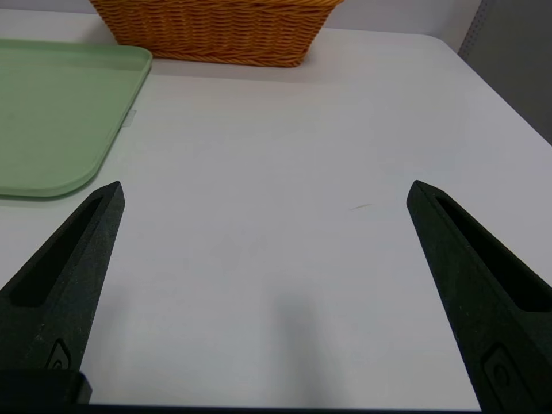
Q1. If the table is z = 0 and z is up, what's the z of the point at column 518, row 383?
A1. About 114 mm

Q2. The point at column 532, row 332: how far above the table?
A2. About 122 mm

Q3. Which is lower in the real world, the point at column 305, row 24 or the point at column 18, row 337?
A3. The point at column 305, row 24

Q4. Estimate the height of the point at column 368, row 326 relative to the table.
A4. About 0 mm

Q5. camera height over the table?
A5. About 182 mm

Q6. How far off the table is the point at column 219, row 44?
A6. About 22 mm

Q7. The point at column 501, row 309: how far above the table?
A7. About 120 mm

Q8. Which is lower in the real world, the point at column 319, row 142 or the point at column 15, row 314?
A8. The point at column 319, row 142

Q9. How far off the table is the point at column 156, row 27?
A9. About 38 mm

